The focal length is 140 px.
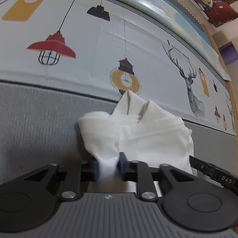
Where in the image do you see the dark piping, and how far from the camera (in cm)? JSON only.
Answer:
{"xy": [40, 85], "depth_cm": 16.2}

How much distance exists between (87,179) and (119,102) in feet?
0.474

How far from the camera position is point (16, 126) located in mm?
136

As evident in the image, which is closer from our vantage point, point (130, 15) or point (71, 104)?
point (71, 104)

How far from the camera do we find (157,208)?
5.0cm

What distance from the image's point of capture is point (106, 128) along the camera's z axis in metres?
0.165

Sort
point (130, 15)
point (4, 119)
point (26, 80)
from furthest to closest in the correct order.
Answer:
1. point (130, 15)
2. point (26, 80)
3. point (4, 119)

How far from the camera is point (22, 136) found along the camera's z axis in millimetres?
138

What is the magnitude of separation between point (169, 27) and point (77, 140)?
51.9 centimetres

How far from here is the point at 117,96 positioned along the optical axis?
220 mm

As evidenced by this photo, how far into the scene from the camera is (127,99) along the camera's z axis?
8.60 inches

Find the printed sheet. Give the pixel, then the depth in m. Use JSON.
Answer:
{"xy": [95, 46], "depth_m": 0.226}

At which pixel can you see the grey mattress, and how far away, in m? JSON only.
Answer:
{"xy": [22, 119], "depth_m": 0.141}

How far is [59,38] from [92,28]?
79mm

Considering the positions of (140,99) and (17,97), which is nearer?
(17,97)

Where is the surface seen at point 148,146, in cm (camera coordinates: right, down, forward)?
(4.4, 4.0, 19.2)

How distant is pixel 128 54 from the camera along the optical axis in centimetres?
26.4

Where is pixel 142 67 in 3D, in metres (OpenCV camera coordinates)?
(0.051, -0.111, 0.276)

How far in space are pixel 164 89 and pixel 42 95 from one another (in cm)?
25.1

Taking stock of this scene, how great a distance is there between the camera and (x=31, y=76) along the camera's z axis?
157 mm
